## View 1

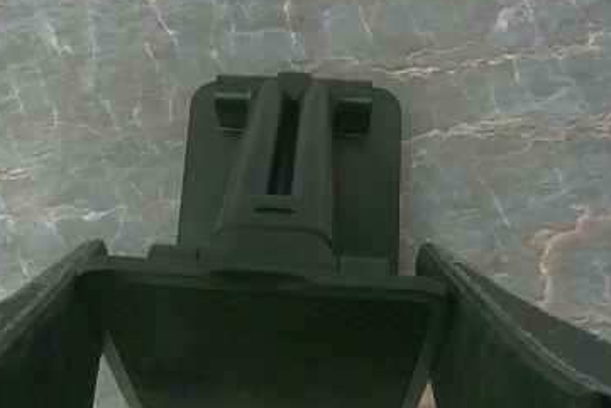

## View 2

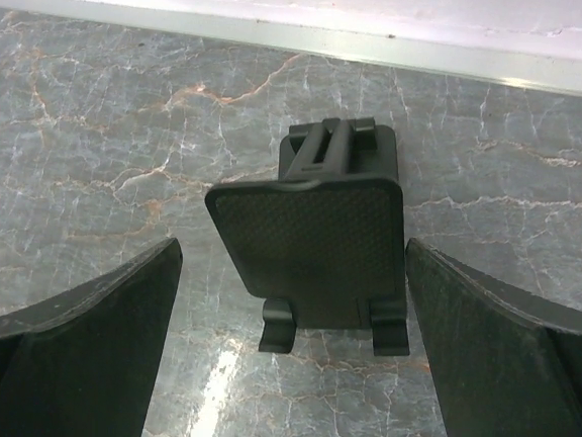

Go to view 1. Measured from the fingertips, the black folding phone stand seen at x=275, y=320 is 24 mm away.
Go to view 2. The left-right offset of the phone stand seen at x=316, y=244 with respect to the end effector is 9 mm to the right.
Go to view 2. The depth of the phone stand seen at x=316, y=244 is 151 mm.
